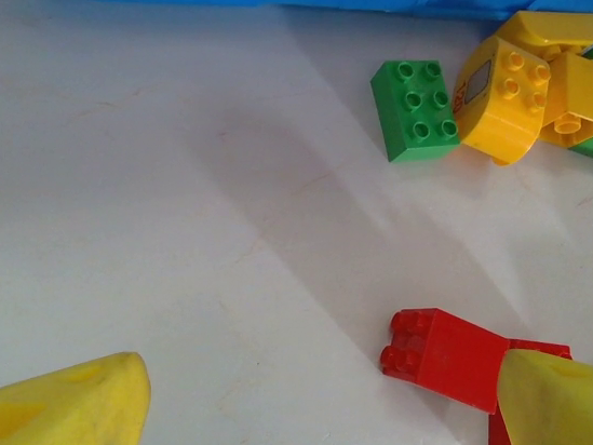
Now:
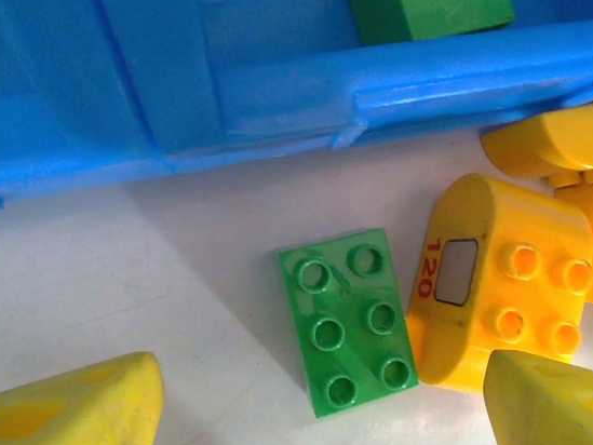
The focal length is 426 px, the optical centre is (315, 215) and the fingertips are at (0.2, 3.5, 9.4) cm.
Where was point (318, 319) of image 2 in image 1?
[408, 92]
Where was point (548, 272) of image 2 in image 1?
[528, 71]
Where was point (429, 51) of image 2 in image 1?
out of view
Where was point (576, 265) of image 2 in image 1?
[541, 67]
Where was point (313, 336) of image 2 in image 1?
[405, 99]
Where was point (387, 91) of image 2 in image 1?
out of view
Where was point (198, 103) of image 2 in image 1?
out of view
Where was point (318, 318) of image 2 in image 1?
[407, 91]
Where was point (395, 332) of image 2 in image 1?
[448, 107]
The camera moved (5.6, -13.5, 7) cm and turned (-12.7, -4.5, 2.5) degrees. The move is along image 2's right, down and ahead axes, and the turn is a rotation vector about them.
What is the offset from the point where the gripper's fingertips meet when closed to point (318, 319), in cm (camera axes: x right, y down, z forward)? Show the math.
Match in image 1: (408, 92)
Lens distortion: small
With the camera's turn undone = (408, 92) rotated by (12.7, 4.5, -2.5) degrees = (447, -29)
Parallax in y = -29 - 319 = -348 px
Pixels from centre = -29 - 215 = -244 px
Depth = (focal length × move down - pixels from centre × move ahead) / parallax = (426 × (-13.5) - (-244) × 7) / (-348) = (-5751 - (-1708)) / (-348) = -4043 / (-348) = 11.6 cm
Right of the camera = (x - centre x) × depth / focal length = (318 - 315) × 11.6 / 426 = 0.1 cm
Down from the camera = (y - centre y) × depth / focal length = (319 - 215) × 11.6 / 426 = 2.8 cm
Offset = (right, down, depth) - fingertips = (0.1, 2.8, 11.6) - (0.2, 3.5, 9.4) = (-0.1, -0.7, 2.2) cm
If I closed now, would that point be between the fingertips? no
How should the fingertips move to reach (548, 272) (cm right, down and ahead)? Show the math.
Match in image 1: (528, 71)
Lens distortion: small
With the camera's turn undone = (528, 71) rotated by (12.7, 4.5, -2.5) degrees = (590, -67)
Parallax in y = -67 - 272 = -339 px
Pixels from centre = -67 - 215 = -282 px
Depth = (focal length × move down - pixels from centre × move ahead) / parallax = (426 × (-13.5) - (-282) × 7) / (-339) = (-5751 - (-1974)) / (-339) = -3777 / (-339) = 11.1 cm
Right of the camera = (x - centre x) × depth / focal length = (548 - 315) × 11.1 / 426 = 6.1 cm
Down from the camera = (y - centre y) × depth / focal length = (272 - 215) × 11.1 / 426 = 1.5 cm
Offset = (right, down, depth) - fingertips = (6.1, 1.5, 11.1) - (0.2, 3.5, 9.4) = (5.9, -2.0, 1.7) cm
If I closed now, would that point be between the fingertips? no
